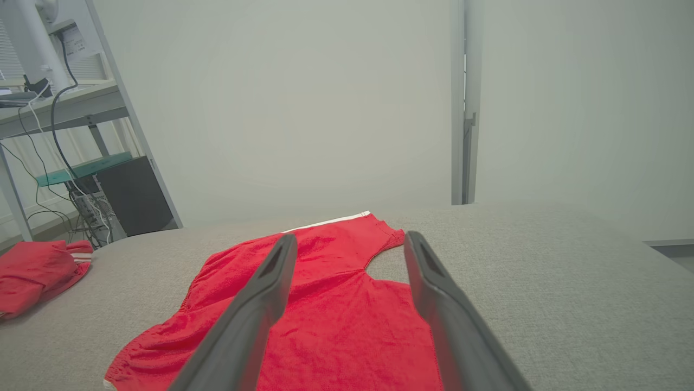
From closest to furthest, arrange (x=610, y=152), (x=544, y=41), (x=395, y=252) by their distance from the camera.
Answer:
(x=395, y=252) < (x=544, y=41) < (x=610, y=152)

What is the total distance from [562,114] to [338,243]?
69.3 centimetres

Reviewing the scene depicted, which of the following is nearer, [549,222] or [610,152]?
[549,222]

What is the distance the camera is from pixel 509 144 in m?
0.718

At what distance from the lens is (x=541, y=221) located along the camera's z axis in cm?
40.9

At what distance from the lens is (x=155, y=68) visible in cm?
75.5

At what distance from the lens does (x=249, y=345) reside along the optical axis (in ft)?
0.215

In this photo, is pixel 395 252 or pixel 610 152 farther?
pixel 610 152

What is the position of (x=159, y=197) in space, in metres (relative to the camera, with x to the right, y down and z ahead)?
(-1.246, -0.135, 1.765)

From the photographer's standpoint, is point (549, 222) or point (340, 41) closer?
point (549, 222)

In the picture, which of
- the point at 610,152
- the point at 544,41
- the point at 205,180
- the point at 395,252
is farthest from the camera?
the point at 205,180

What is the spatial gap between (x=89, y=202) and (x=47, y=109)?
60.9 cm

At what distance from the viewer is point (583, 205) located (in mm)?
752

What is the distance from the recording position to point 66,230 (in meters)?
2.031

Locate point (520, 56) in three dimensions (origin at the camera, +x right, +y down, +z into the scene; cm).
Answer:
(41.9, -39.0, 63.0)

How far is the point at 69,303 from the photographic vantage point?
38.1cm

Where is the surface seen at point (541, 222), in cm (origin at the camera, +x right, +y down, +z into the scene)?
(30.2, 0.6, 40.9)

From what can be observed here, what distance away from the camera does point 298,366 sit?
0.235 metres

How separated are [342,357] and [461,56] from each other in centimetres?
72.5

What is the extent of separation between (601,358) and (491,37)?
0.700 m

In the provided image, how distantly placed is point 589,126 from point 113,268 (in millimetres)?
1106

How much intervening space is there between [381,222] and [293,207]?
487 millimetres

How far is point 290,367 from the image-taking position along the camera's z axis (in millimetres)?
235
